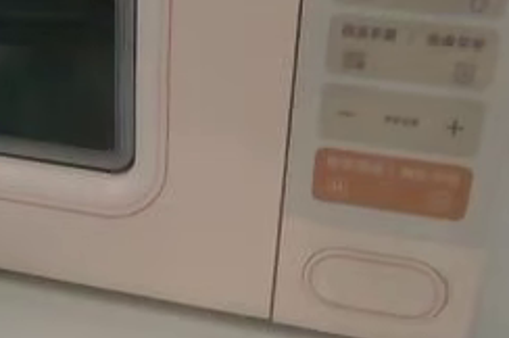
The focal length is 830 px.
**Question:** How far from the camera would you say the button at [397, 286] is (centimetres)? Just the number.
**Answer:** 32.5

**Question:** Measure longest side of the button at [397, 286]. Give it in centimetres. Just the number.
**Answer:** 5.4

